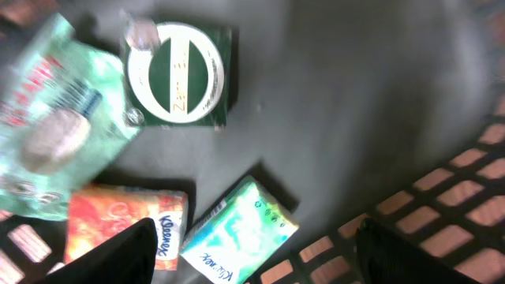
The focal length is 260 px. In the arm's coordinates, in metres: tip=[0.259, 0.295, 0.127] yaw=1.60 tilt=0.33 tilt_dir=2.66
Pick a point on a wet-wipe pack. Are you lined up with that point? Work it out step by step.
Wet-wipe pack: at (67, 126)
Going straight down, the gripper lands at: (230, 161)
Offset right in the image ≈ -0.099 m
Offset up in the image ≈ 0.032 m
Image right, in the arm's axes = (cos(yaw), sin(yaw)) = (cos(1.60), sin(1.60)) = (-0.029, 1.000)
Image up, in the arm's axes = (-sin(yaw), cos(yaw)) = (-1.000, -0.029)
Move = offset right * image right + offset up * image up = -0.099 * (-0.029, 1.000) + 0.032 * (-1.000, -0.029) = (-0.029, -0.100) m
Goal = tip + move = (0.259, 0.295) + (-0.029, -0.100) = (0.230, 0.195) m
Distance to move = sqrt((-0.029)^2 + (-0.100)^2) = 0.104 m
Lined up (within 0.02 m)? 0.104 >= 0.02, so no
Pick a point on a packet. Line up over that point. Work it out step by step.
Packet: at (233, 240)
Going straight down, the gripper lands at: (230, 161)
Offset right in the image ≈ -0.001 m
Offset up in the image ≈ -0.052 m
Image right, in the arm's axes = (cos(yaw), sin(yaw)) = (cos(1.60), sin(1.60)) = (-0.029, 1.000)
Image up, in the arm's axes = (-sin(yaw), cos(yaw)) = (-1.000, -0.029)
Move = offset right * image right + offset up * image up = -0.001 * (-0.029, 1.000) + (-0.052) * (-1.000, -0.029) = (0.052, 0.001) m
Goal = tip + move = (0.259, 0.295) + (0.052, 0.001) = (0.311, 0.296) m
Distance to move = sqrt(0.052^2 + 0.001^2) = 0.052 m
Lined up already (within 0.02 m)? 0.052 >= 0.02, so no
